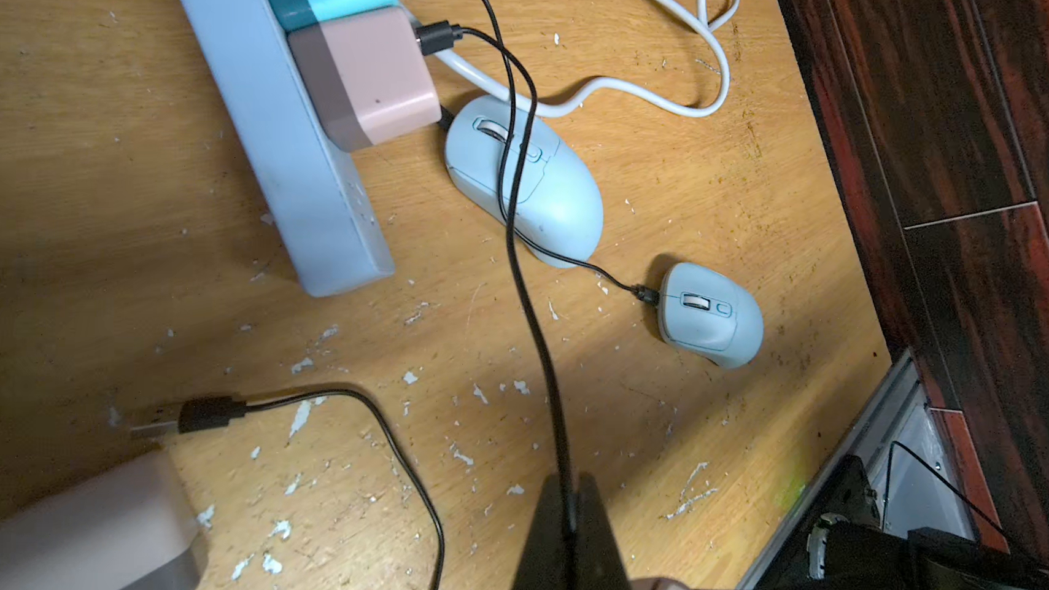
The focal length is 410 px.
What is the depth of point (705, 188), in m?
0.354
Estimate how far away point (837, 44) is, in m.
0.492
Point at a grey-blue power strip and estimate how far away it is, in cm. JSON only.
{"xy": [256, 95], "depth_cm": 14.5}
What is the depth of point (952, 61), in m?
0.423
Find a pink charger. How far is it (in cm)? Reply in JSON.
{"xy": [372, 77], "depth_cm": 15.7}
